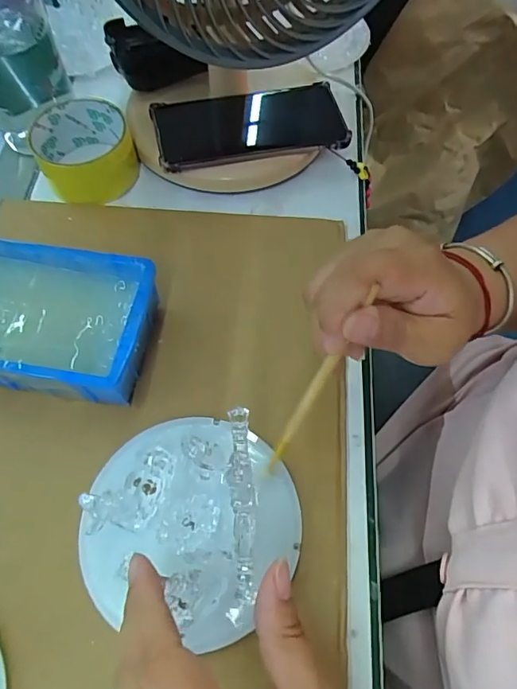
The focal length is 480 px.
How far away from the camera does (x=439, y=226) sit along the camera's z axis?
0.99 m

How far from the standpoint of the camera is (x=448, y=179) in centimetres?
92.5

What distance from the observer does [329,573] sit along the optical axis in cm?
28.8

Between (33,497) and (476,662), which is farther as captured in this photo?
(33,497)

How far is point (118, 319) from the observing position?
33.3 cm

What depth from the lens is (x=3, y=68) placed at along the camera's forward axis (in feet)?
1.29

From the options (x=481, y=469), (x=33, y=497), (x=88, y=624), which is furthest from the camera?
(x=33, y=497)

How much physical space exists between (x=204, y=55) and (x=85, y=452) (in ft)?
0.87

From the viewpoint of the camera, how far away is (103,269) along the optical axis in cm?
33.4

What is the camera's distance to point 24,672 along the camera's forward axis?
266mm

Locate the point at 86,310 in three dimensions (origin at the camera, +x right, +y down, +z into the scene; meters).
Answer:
(-0.119, -0.023, 0.335)

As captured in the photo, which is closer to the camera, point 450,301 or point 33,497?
point 450,301

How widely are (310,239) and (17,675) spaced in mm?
353

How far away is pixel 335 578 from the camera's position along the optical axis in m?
0.29

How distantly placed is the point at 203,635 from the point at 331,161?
37.6cm

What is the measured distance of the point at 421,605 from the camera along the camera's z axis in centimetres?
31.3

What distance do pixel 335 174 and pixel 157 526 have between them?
0.33m

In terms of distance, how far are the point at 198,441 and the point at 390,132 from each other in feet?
2.60

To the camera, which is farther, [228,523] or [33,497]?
[33,497]

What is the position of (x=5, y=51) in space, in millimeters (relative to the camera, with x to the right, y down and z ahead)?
(-200, -232, 382)

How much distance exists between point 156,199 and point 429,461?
0.32m

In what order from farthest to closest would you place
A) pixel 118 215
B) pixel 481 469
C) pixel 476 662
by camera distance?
1. pixel 118 215
2. pixel 481 469
3. pixel 476 662

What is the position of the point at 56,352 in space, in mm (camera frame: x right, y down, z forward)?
(-133, 5, 319)
